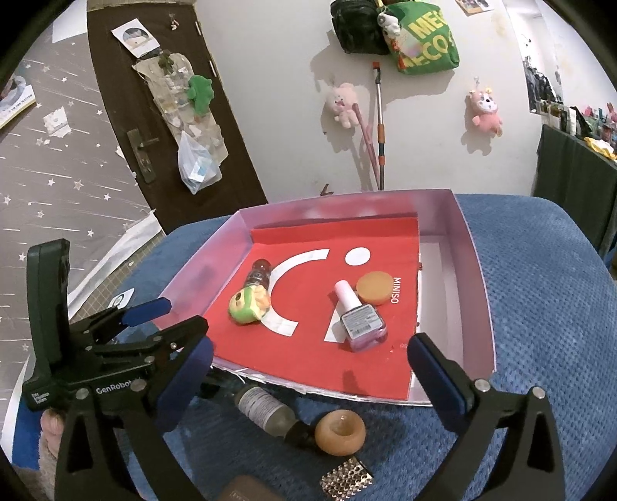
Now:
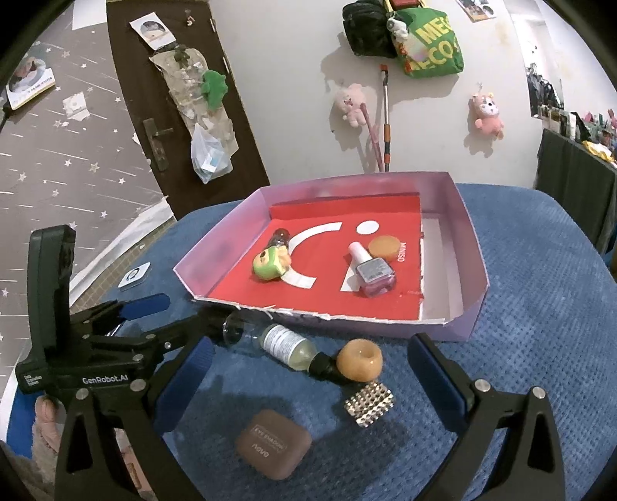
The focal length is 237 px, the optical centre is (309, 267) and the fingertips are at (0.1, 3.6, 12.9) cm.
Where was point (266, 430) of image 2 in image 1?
[244, 496]
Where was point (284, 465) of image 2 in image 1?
out of view
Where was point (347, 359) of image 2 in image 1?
[325, 433]
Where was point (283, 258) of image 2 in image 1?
[260, 300]
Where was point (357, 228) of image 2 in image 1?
[346, 257]
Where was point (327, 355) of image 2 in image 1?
[306, 424]
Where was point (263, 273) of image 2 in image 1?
[239, 317]
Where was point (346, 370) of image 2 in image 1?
[323, 444]
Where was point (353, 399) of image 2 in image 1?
[329, 475]
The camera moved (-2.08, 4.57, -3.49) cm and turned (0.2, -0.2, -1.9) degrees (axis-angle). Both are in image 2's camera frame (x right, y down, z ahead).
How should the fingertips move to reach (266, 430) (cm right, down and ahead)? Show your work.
Same point in image 1: (244, 496)
Lens distortion: too large to triangulate
Depth by eye ≈ 13.8 cm
Right of the camera ≈ -3.0 cm
Down from the camera ≈ 11.6 cm
Offset = (right, down, depth) - fingertips = (-3.0, 11.6, 13.8) - (0.1, 3.6, 12.9) = (-3.1, 8.0, 0.9) cm
Between the fingers? no
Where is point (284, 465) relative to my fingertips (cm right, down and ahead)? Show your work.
Same point in image 1: out of view, so can't triangulate
Depth by eye ≈ 11.6 cm
Right of the camera ≈ -1.7 cm
Down from the camera ≈ 13.3 cm
Offset = (right, down, depth) - fingertips = (-1.7, 13.3, 11.6) - (0.1, 3.6, 12.9) = (-1.8, 9.7, -1.3) cm
Between the fingers? no
